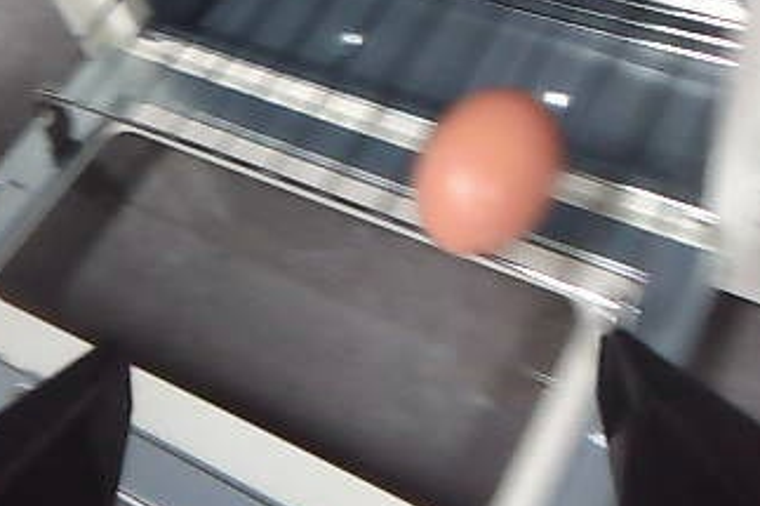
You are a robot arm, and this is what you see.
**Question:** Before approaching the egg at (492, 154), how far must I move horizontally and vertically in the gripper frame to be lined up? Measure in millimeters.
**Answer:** The gripper should go 45mm right and 72mm down.

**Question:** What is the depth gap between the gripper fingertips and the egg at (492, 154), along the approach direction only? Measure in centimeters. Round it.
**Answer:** Looks like 23cm.

